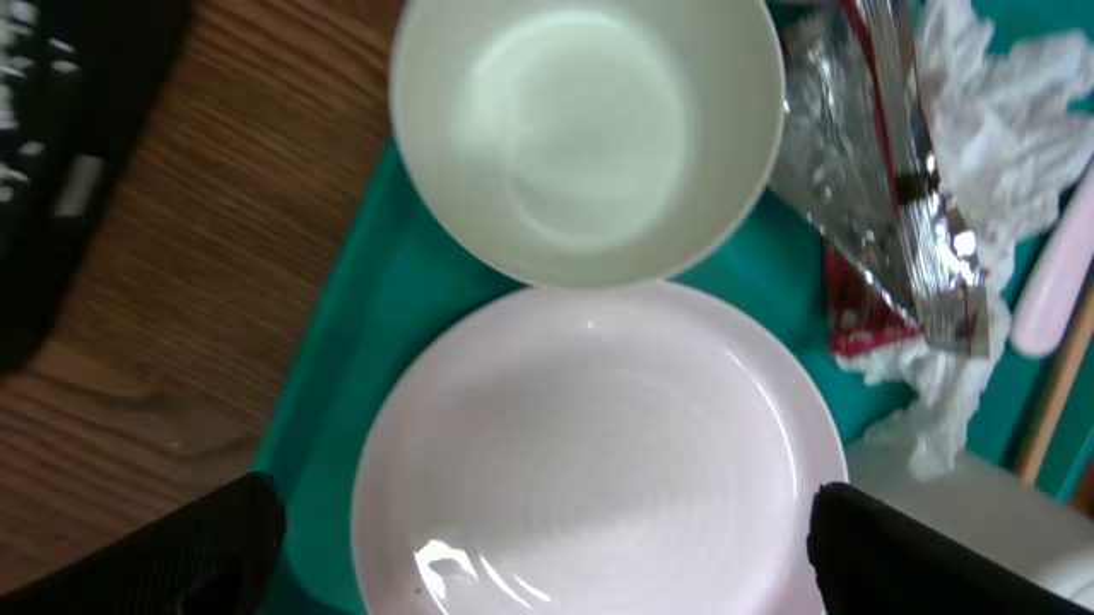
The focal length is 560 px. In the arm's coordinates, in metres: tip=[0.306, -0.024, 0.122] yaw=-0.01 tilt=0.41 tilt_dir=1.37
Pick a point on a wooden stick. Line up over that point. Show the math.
Wooden stick: pixel (1065, 357)
Going straight down, the gripper lands at: (520, 378)
Gap right in the picture ≈ 0.227 m
Gap up in the picture ≈ 0.009 m
Picture right, in the arm's axes = (cos(yaw), sin(yaw)) = (cos(-0.01), sin(-0.01)) = (1.000, -0.010)
Picture up, in the arm's axes = (-sin(yaw), cos(yaw)) = (0.010, 1.000)
Move = gap right × picture right + gap up × picture up = 0.227 × (1.000, -0.010) + 0.009 × (0.010, 1.000) = (0.227, 0.007) m
Target = tip + move = (0.306, -0.024) + (0.227, 0.007) = (0.533, -0.017) m
Length of the move = √(0.227² + 0.007²) = 0.227 m
Lined up already (within 0.02 m)? 0.227 ≥ 0.02, so no
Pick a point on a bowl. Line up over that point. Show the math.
Bowl: pixel (587, 110)
Going straight down, the gripper lands at: (520, 378)
Gap right in the picture ≈ 0.023 m
Gap up in the picture ≈ 0.101 m
Picture right, in the arm's axes = (cos(yaw), sin(yaw)) = (cos(-0.01), sin(-0.01)) = (1.000, -0.010)
Picture up, in the arm's axes = (-sin(yaw), cos(yaw)) = (0.010, 1.000)
Move = gap right × picture right + gap up × picture up = 0.023 × (1.000, -0.010) + 0.101 × (0.010, 1.000) = (0.024, 0.101) m
Target = tip + move = (0.306, -0.024) + (0.024, 0.101) = (0.330, 0.077) m
Length of the move = √(0.024² + 0.101²) = 0.104 m
Lined up already (within 0.02 m)? 0.104 ≥ 0.02, so no
